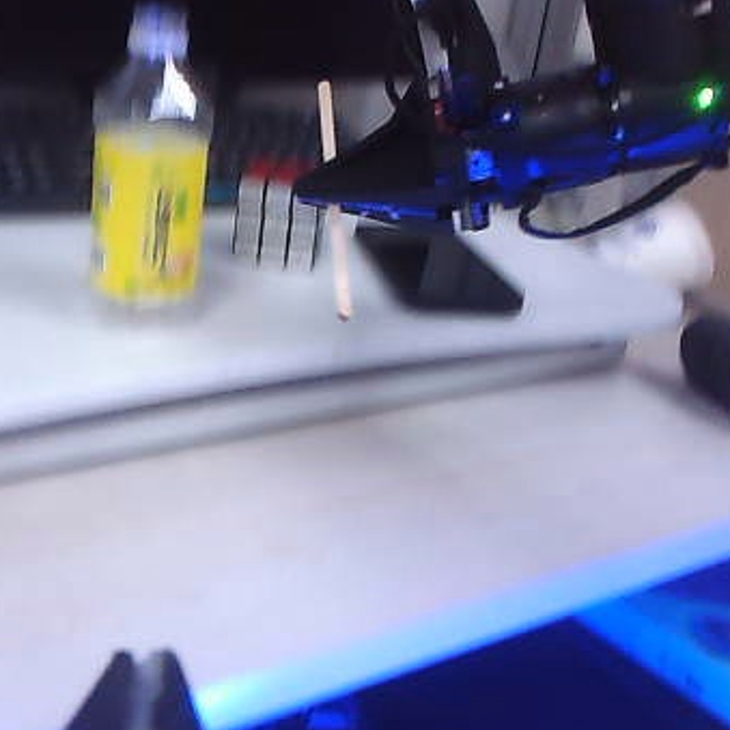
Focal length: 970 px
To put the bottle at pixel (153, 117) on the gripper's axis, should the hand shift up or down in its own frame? down
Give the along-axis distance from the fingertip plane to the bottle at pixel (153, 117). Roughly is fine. 0.43 m
